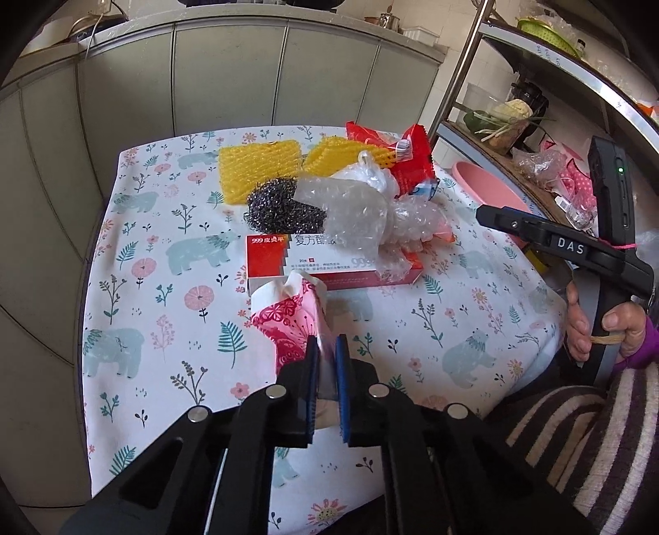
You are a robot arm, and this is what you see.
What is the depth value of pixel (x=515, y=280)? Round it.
It's about 26 centimetres away.
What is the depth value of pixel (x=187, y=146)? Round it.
It's about 28 centimetres away.
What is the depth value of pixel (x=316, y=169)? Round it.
It's about 21 centimetres away.
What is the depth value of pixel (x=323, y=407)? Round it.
It's about 10 centimetres away.
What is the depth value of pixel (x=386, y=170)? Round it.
It's about 19 centimetres away.
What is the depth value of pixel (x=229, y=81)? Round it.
It's about 64 centimetres away.
